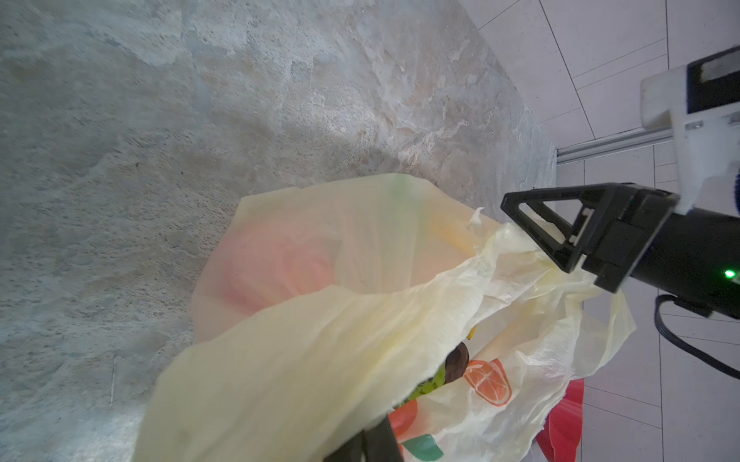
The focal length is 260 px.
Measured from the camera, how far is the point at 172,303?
0.494 ft

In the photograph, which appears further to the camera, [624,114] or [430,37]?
[624,114]

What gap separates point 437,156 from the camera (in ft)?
1.074

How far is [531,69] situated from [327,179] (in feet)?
1.701

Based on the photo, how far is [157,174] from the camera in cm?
14.8

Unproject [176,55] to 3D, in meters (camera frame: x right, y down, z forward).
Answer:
(-0.110, -0.105, 0.155)

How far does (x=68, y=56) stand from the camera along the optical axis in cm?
12.7

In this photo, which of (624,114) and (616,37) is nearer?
(616,37)

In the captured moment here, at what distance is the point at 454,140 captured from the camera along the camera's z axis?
0.354 metres

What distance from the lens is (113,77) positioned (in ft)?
0.451

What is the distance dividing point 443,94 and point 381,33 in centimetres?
11.3

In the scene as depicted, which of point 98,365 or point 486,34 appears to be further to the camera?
point 486,34

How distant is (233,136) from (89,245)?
95 mm

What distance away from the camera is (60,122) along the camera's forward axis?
0.125 metres

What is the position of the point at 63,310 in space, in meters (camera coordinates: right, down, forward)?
(-0.142, 0.030, 0.124)

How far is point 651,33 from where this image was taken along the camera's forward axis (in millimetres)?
417

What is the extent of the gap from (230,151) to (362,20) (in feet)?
0.615
